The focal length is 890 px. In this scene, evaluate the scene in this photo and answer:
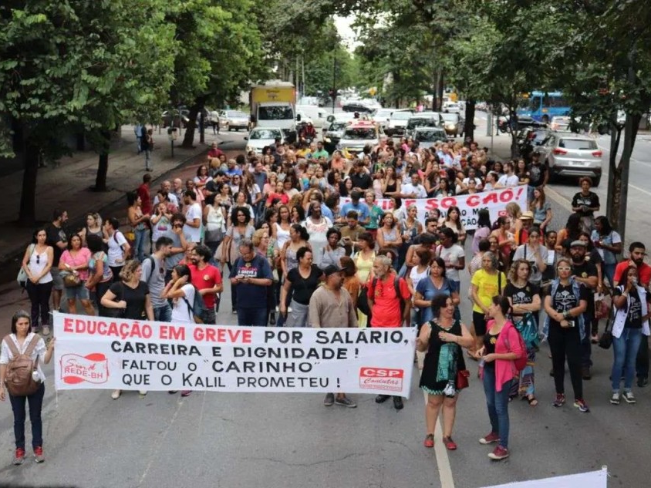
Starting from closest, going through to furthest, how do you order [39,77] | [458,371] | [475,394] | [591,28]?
[458,371] < [475,394] < [591,28] < [39,77]

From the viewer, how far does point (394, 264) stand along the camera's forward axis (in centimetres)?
1269

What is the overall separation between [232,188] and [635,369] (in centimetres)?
937

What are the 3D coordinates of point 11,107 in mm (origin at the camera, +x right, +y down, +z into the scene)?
(-5476, -2385, 15549)

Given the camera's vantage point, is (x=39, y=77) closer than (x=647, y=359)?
No

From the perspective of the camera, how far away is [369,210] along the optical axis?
14.2 m

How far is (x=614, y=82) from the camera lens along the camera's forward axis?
1463 cm

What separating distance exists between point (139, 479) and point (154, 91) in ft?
47.4

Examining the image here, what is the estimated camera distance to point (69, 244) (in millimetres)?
12360

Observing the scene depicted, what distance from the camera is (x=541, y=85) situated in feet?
60.3

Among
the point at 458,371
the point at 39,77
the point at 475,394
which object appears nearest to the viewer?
the point at 458,371

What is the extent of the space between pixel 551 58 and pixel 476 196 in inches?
109

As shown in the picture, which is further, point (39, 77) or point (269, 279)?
point (39, 77)

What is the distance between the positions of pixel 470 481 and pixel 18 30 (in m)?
11.6

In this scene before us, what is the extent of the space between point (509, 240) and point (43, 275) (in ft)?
20.8

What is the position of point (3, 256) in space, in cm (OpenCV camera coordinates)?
(-649, 25, 1795)

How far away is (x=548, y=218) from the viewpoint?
1501 cm

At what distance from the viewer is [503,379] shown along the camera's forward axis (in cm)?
800

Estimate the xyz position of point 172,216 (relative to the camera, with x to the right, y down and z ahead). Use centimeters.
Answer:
(-224, -41, 1301)

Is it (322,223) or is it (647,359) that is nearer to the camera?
(647,359)

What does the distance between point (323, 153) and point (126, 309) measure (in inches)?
567

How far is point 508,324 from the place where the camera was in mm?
7995

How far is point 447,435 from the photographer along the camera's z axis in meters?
8.30
